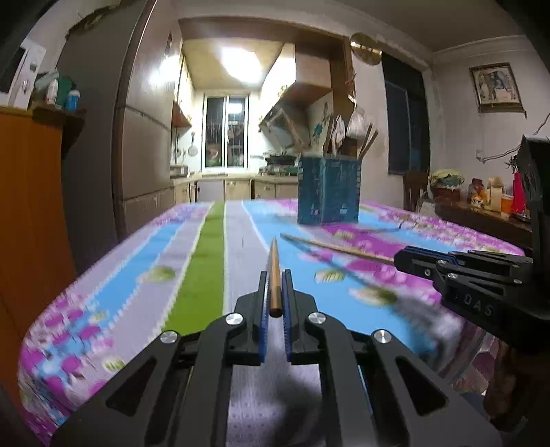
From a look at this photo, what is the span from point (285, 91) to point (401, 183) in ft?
4.618

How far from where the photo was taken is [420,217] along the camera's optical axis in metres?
0.499

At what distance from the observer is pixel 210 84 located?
8.798 feet

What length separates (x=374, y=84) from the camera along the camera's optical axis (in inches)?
53.55

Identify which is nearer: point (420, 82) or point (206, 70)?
point (420, 82)

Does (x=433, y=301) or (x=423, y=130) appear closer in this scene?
(x=433, y=301)

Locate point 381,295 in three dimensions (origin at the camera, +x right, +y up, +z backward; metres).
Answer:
(0.095, -0.061, -0.166)

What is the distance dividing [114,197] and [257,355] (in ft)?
2.561

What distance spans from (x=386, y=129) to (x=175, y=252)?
1858 mm

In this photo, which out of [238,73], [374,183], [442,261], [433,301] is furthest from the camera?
[238,73]

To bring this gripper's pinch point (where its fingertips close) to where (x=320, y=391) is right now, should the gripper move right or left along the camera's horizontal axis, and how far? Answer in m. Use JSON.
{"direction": "right", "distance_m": 0.023}

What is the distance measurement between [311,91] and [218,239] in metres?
1.951

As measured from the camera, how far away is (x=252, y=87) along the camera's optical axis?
297.9 centimetres

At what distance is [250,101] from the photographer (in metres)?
3.174

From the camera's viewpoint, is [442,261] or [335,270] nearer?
[442,261]

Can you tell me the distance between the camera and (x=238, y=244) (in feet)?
0.999

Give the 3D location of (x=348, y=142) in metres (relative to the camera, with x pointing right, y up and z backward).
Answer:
(0.563, 0.662, -1.475)

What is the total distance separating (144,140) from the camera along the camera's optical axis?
71.3cm

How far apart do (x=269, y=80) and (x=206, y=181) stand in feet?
5.514

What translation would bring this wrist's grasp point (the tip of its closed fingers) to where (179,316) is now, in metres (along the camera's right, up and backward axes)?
(-0.073, -0.033, -0.008)

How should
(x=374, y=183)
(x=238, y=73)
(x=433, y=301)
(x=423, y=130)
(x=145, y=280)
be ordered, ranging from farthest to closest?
(x=238, y=73), (x=423, y=130), (x=374, y=183), (x=145, y=280), (x=433, y=301)

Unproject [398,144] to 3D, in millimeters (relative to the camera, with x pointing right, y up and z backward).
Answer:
(1154, 783, -1628)

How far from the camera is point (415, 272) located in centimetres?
13.4

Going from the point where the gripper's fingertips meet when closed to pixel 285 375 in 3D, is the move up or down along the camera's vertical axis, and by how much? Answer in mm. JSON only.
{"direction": "down", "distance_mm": 44}

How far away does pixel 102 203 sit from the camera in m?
0.574

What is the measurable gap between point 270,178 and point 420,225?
1492 mm

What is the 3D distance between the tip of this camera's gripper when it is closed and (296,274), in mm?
87
